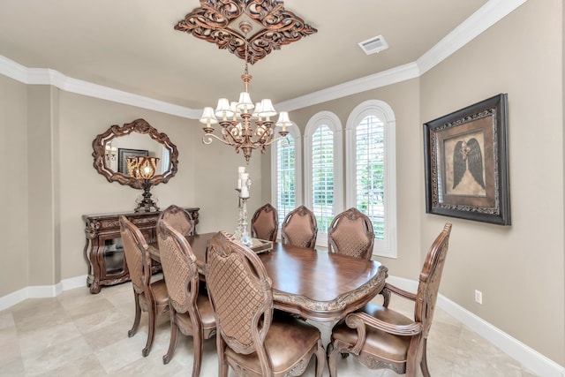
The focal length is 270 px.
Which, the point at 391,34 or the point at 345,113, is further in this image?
the point at 345,113

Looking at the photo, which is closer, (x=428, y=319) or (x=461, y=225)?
(x=428, y=319)

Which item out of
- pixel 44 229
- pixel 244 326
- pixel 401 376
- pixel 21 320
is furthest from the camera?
pixel 44 229

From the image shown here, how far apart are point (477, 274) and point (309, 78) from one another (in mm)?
2970

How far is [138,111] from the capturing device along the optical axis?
14.3ft

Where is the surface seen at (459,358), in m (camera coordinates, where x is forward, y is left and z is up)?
(2.12, -1.40, -1.35)

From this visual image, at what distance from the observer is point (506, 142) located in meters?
2.14

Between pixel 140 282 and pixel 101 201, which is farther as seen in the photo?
pixel 101 201

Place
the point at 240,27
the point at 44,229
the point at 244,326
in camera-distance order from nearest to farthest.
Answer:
the point at 244,326
the point at 240,27
the point at 44,229

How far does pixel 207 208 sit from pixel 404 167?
11.6 ft

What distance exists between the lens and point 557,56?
5.88 feet

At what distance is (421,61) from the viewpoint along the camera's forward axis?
3.14 metres

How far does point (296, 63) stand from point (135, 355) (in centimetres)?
332

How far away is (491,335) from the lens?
2.31 m

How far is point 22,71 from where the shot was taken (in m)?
3.27

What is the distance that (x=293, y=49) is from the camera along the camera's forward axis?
2834mm

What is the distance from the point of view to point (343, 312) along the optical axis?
1.49 m

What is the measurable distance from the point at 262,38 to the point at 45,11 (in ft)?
5.93

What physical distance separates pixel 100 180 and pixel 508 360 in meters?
5.09

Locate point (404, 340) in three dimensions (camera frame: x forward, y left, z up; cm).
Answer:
(159, -73, -90)

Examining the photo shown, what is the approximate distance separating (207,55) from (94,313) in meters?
3.12

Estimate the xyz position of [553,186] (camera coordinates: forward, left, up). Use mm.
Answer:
(1837, -1869, 12)

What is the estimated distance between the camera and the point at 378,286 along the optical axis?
70.8 inches
